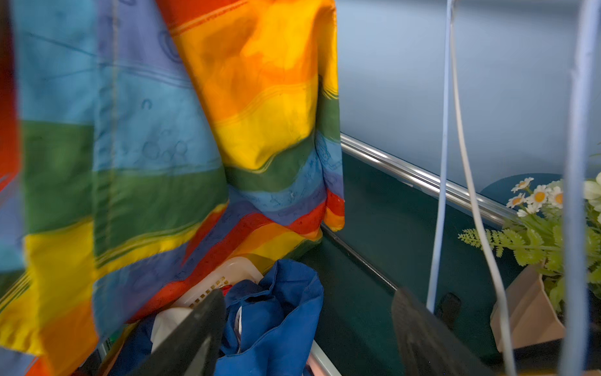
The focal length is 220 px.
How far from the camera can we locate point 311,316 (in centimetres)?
29.9

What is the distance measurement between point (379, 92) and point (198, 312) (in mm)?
587

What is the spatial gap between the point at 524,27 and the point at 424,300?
1.542 feet

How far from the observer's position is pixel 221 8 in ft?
0.405

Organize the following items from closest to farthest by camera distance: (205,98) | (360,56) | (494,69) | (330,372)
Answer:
1. (205,98)
2. (330,372)
3. (494,69)
4. (360,56)

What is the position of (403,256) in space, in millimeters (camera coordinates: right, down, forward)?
(243, 148, 513)

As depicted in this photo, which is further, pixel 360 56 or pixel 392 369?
pixel 360 56

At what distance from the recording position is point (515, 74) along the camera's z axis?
35.4cm

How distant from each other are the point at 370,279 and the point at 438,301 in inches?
5.30

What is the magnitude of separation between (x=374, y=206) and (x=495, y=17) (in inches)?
16.44

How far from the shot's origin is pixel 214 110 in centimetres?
15.5

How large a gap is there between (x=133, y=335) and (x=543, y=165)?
2.477ft

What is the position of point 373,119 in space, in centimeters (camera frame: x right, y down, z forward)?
(20.7, -18.1, 60.3)

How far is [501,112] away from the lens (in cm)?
39.8

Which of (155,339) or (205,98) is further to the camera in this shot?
(155,339)

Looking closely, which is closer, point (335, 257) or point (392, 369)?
point (392, 369)

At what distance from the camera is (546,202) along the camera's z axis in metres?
0.246

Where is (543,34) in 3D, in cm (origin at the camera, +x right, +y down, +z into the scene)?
(36.2, -21.3, 30.9)

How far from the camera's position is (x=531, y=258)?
25.1cm

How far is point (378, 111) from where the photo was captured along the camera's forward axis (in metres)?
0.576

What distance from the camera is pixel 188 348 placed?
0.234 ft

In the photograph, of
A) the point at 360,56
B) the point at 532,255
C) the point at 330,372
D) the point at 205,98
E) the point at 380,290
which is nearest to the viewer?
the point at 205,98

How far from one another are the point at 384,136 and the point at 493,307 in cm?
42.0
